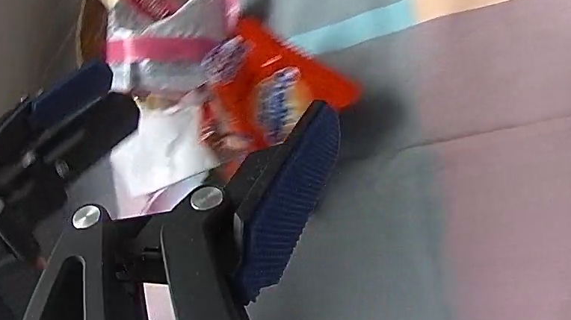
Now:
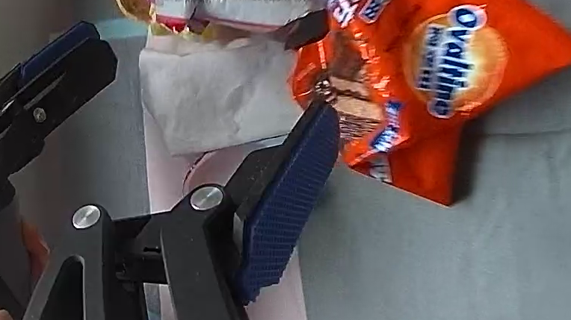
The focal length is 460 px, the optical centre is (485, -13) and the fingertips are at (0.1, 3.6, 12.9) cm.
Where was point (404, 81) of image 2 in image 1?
[249, 122]
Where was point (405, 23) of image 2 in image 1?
[249, 83]
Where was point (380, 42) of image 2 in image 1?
[233, 97]
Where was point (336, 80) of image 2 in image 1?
[224, 127]
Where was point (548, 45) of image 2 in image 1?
[339, 92]
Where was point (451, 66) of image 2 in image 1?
[277, 110]
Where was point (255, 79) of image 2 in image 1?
[183, 134]
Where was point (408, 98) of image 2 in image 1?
[254, 132]
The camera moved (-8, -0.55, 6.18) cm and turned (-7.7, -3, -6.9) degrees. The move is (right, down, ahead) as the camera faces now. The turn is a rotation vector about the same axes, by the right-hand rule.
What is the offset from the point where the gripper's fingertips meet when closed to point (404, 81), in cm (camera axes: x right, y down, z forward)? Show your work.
Match in image 1: (249, 122)
Lens distortion: too large to triangulate
Depth by eye ~ 13.8 cm
Right of the camera = (x - centre x) * depth / focal length = (404 - 485) * 13.8 / 460 = -2.4 cm
Down from the camera = (y - centre y) * depth / focal length = (81 - (-13)) * 13.8 / 460 = 2.8 cm
Offset = (right, down, depth) - fingertips = (-2.4, 2.8, 13.8) - (0.1, 3.6, 12.9) = (-2.5, -0.8, 0.9) cm
Between the fingers? maybe
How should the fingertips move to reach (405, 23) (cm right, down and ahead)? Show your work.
Match in image 1: (249, 83)
Lens distortion: too large to triangulate
Depth by eye ~ 14.0 cm
Right of the camera = (x - centre x) * depth / focal length = (405 - 485) * 14.0 / 460 = -2.4 cm
Down from the camera = (y - centre y) * depth / focal length = (23 - (-13)) * 14.0 / 460 = 1.1 cm
Offset = (right, down, depth) - fingertips = (-2.4, 1.1, 14.0) - (0.1, 3.6, 12.9) = (-2.5, -2.5, 1.1) cm
Between the fingers? no
